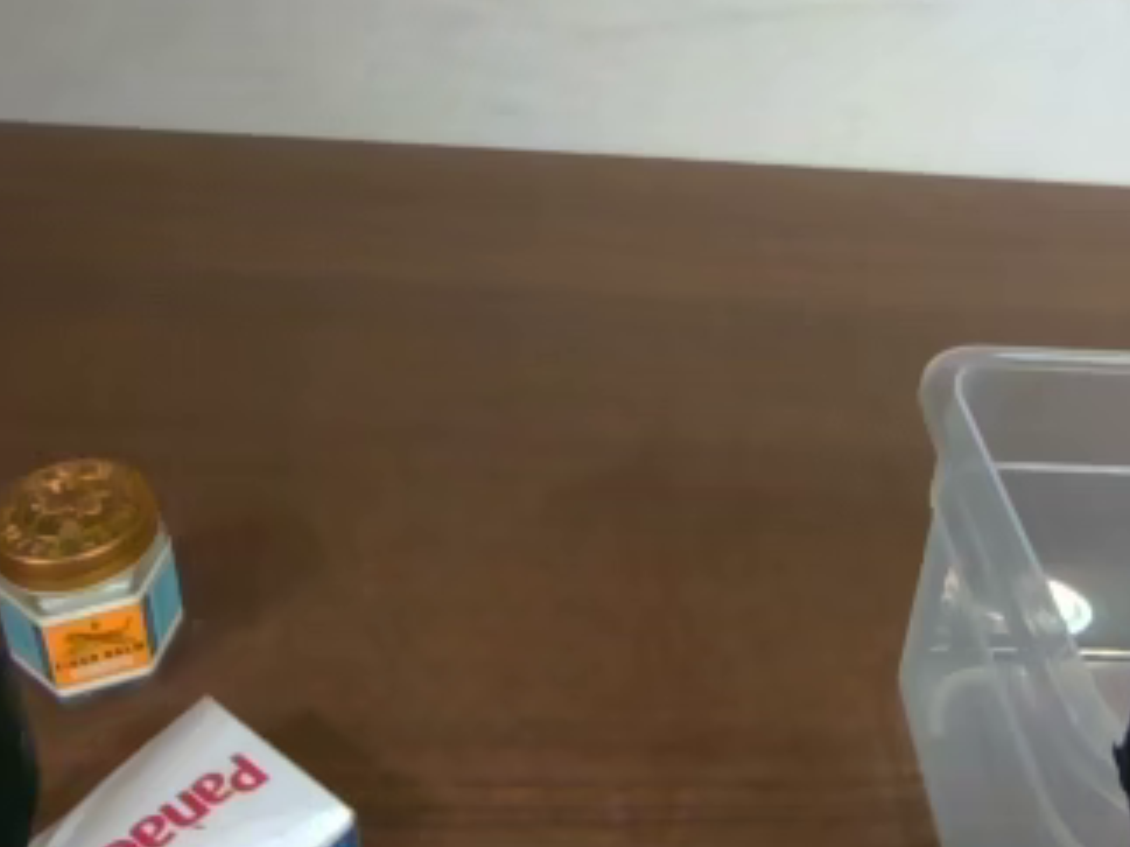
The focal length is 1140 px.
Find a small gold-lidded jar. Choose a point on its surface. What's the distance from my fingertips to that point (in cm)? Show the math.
Where the fingertips would meet: at (580, 702), depth: about 9.5 cm
Small gold-lidded jar: at (85, 593), depth: about 27.2 cm
Ahead = object depth - fingertip depth = 27.2 - 9.5 = 17.7 cm
Right of the fingertips: about -12.1 cm
Down from the fingertips: about 3.7 cm
Distance = sqrt(ahead^2 + right^2 + down^2) = sqrt(17.7^2 + (-12.1)^2 + 3.7^2) = 21.8 cm
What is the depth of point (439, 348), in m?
0.450
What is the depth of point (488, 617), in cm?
32.7
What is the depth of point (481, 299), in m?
0.486
